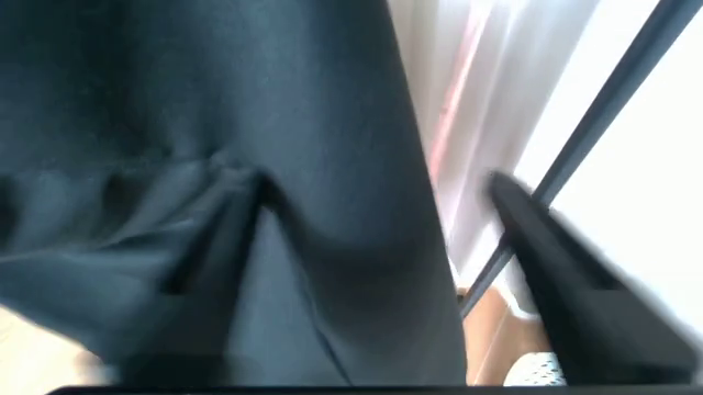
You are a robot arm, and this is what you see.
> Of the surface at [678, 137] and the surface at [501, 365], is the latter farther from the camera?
Yes
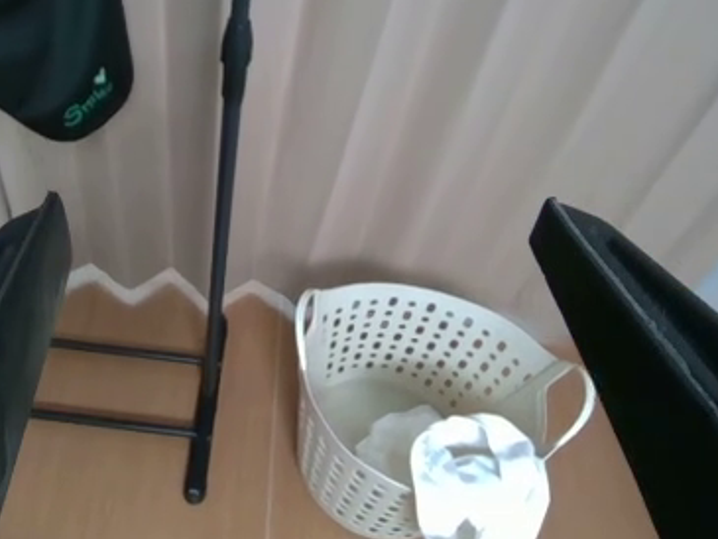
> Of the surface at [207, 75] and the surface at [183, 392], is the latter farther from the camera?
Yes
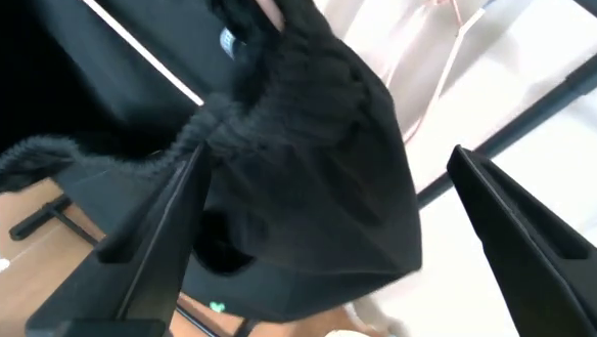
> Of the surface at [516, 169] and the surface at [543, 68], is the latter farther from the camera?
No
